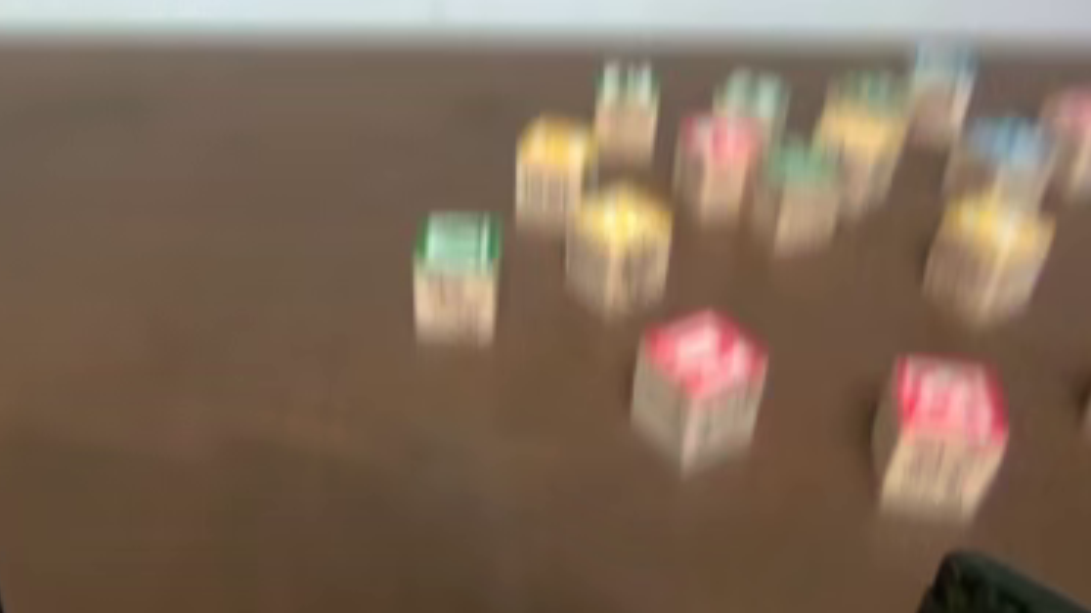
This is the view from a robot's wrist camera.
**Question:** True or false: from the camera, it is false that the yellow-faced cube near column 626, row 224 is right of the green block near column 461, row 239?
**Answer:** false

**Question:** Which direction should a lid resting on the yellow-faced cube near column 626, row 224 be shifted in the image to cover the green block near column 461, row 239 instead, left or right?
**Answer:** left

